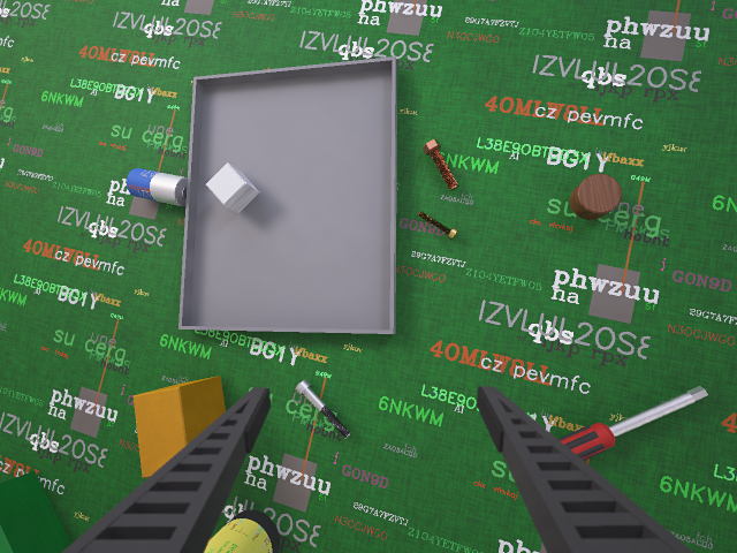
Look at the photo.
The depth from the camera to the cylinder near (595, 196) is 11.3 inches.
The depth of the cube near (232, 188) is 13.0 inches.
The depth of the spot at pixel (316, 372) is 13.1 inches.
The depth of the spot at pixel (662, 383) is 11.3 inches.
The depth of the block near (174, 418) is 11.4 inches.
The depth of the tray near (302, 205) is 13.6 inches.
